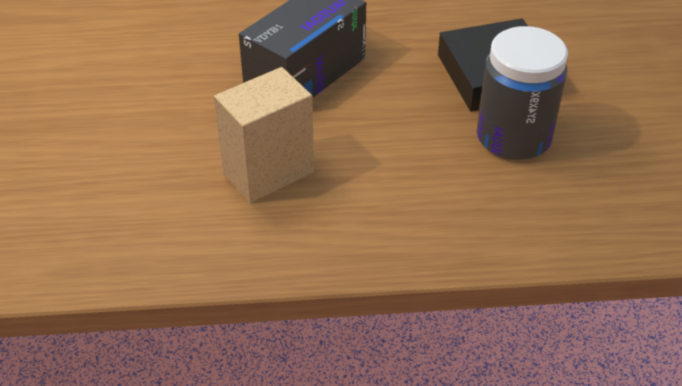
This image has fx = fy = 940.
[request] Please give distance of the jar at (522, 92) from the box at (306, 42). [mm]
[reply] 211
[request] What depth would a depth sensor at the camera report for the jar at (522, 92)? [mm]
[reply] 817
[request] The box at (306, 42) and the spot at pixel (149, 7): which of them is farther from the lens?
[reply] spot at pixel (149, 7)
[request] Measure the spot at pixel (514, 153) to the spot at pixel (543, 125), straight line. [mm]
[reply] 39
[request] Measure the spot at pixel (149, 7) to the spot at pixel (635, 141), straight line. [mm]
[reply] 543
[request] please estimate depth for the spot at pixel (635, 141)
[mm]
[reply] 900
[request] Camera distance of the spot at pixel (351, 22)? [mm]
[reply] 933
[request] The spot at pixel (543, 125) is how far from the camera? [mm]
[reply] 848
